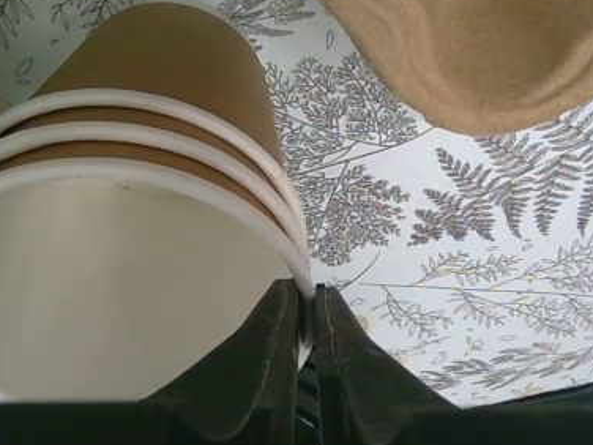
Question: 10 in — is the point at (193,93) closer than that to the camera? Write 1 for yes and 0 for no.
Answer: 1

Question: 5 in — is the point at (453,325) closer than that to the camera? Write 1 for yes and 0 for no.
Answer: 0

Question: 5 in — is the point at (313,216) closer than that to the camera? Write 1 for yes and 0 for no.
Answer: 0

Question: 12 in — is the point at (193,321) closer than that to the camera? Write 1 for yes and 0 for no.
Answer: 1

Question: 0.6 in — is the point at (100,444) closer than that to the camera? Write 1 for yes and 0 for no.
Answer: 0

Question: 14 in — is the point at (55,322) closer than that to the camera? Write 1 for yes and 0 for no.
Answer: 1

